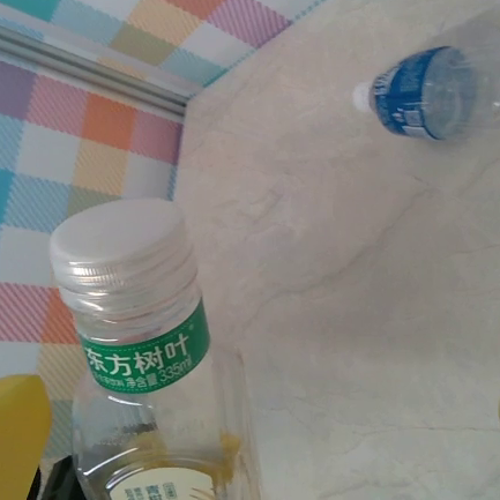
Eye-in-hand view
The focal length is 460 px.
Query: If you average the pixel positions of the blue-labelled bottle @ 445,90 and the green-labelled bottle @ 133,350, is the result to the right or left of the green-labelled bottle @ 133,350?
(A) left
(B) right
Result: (B)
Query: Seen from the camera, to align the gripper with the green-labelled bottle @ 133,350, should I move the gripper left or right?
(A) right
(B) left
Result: (B)
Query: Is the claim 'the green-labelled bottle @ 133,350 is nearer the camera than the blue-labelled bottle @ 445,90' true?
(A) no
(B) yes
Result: (B)
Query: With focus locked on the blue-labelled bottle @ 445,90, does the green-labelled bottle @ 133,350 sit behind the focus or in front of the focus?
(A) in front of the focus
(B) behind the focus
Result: (A)
